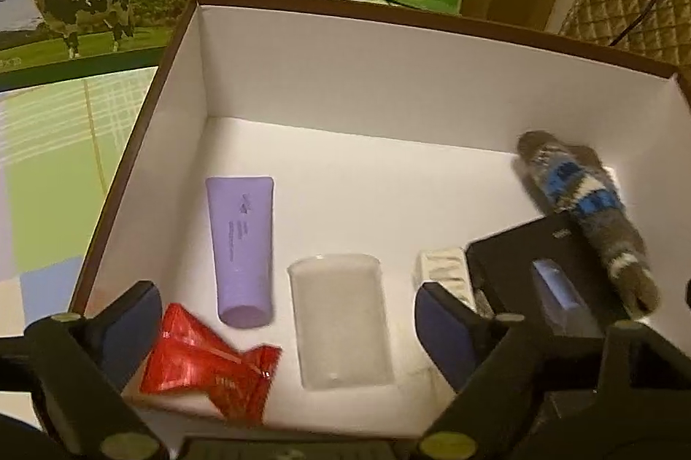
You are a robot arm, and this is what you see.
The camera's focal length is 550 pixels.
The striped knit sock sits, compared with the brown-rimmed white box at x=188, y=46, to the right in the photo.
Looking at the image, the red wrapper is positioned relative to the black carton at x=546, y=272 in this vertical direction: down.
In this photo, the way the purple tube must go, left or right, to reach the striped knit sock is right.
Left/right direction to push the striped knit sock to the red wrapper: left.
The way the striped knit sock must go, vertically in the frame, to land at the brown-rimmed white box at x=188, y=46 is up.
